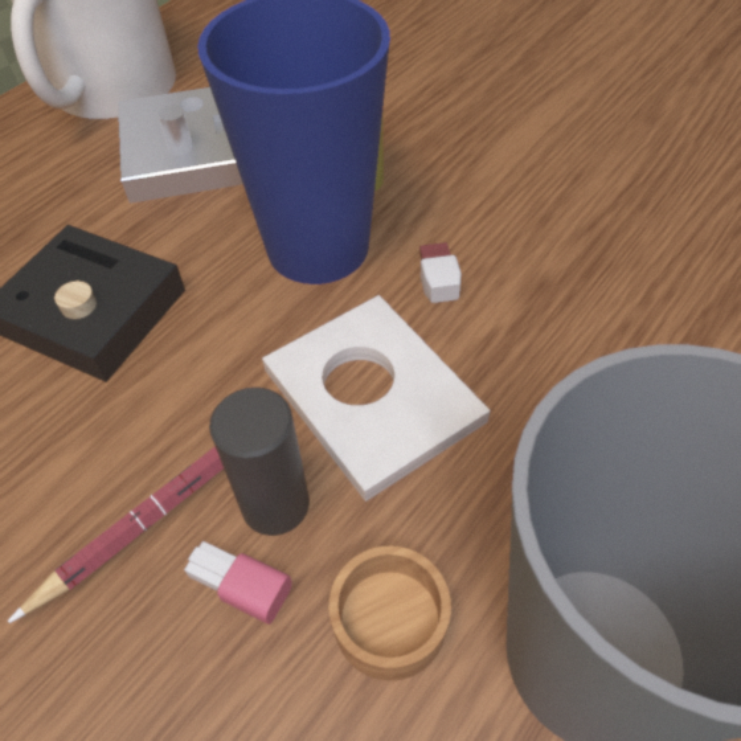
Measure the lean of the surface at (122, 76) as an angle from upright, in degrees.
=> 0
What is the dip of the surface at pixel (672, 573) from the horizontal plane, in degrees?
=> 83
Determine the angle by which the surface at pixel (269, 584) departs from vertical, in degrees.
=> 90
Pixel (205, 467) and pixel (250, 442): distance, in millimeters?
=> 62
